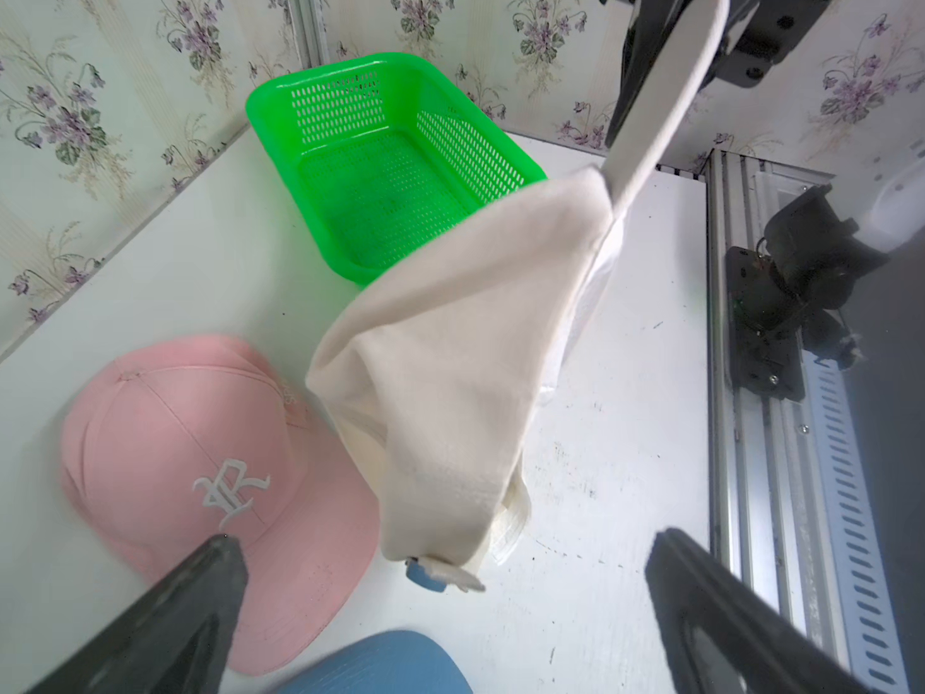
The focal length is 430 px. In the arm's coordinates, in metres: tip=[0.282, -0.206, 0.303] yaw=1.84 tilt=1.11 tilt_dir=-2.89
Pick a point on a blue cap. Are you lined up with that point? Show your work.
Blue cap: at (390, 664)
Where the gripper would land if lowered vertically: (437, 622)
Offset right in the image ≈ -0.033 m
Offset up in the image ≈ -0.023 m
Image right, in the arm's axes = (cos(yaw), sin(yaw)) = (cos(1.84), sin(1.84)) = (-0.266, 0.964)
Image up, in the arm's axes = (-sin(yaw), cos(yaw)) = (-0.964, -0.266)
Move = offset right · image right + offset up · image up = -0.033 · (-0.266, 0.964) + (-0.023) · (-0.964, -0.266) = (0.031, -0.026) m
New position = tip + move = (0.282, -0.206) + (0.031, -0.026) = (0.313, -0.232) m
Length of the move = √(0.031² + (-0.026)²) = 0.040 m
Lined up (within 0.02 m)? 0.040 ≥ 0.02, so no
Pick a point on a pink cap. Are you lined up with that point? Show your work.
Pink cap: at (197, 453)
Where the gripper would land if lowered vertically: (437, 622)
Offset right in the image ≈ -0.170 m
Offset up in the image ≈ 0.088 m
Image right, in the arm's axes = (cos(yaw), sin(yaw)) = (cos(1.84), sin(1.84)) = (-0.266, 0.964)
Image up, in the arm's axes = (-sin(yaw), cos(yaw)) = (-0.964, -0.266)
Move = offset right · image right + offset up · image up = -0.170 · (-0.266, 0.964) + 0.088 · (-0.964, -0.266) = (-0.040, -0.187) m
New position = tip + move = (0.282, -0.206) + (-0.040, -0.187) = (0.242, -0.393) m
Length of the move = √((-0.040)² + (-0.187)²) = 0.191 m
Lined up (within 0.02 m)? 0.191 ≥ 0.02, so no
